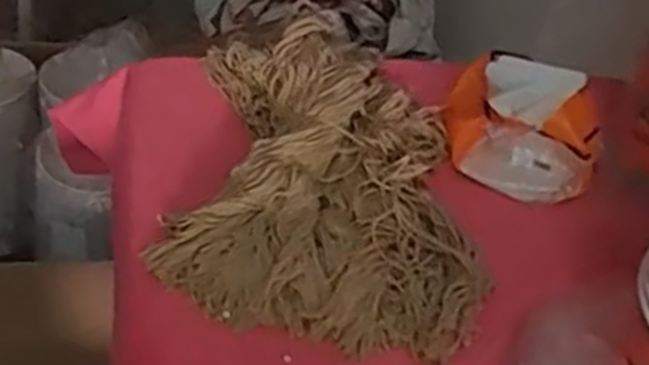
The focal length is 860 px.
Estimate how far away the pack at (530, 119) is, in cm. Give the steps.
Opposite edges: (443, 124), (600, 124)
Physical span ~ 13.8 cm
Span in the image = 600 - 443 = 157 px
Depth = focal length * physical span / span in the image = 860 * 13.8 / 157 = 75.6 cm
